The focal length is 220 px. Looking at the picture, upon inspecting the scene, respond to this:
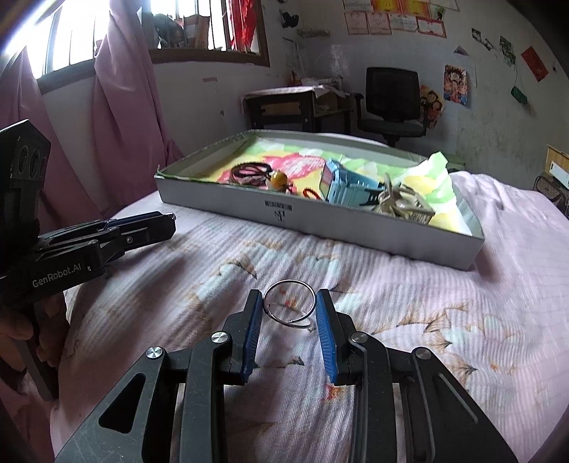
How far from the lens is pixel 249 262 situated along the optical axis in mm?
149

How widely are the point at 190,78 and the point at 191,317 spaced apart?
98.2 cm

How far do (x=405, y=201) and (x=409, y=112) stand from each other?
1.74 metres

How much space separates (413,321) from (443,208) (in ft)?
0.57

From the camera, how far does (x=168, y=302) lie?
0.11 m

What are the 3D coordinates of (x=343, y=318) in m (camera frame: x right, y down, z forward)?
(0.025, 0.034, 0.089)

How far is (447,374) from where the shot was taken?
1.85 inches

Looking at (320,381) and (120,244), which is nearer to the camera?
(320,381)

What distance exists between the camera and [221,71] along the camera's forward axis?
79.9 centimetres

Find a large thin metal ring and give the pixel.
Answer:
(289, 302)

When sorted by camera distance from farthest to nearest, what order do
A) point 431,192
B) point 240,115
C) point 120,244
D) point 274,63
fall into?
point 274,63 → point 240,115 → point 431,192 → point 120,244

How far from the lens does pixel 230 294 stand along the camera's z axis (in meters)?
0.12

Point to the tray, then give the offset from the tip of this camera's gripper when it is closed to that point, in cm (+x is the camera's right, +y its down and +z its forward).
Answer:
(320, 221), offset (2.6, -5.1, 4.0)

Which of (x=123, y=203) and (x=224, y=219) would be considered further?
(x=123, y=203)

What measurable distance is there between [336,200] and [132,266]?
0.18 metres

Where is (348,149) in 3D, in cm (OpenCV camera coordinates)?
(11.0, -16.0, 35.0)

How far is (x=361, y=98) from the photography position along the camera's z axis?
1359 millimetres

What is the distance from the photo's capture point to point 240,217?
19.8cm

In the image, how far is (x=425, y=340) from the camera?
0.10 meters
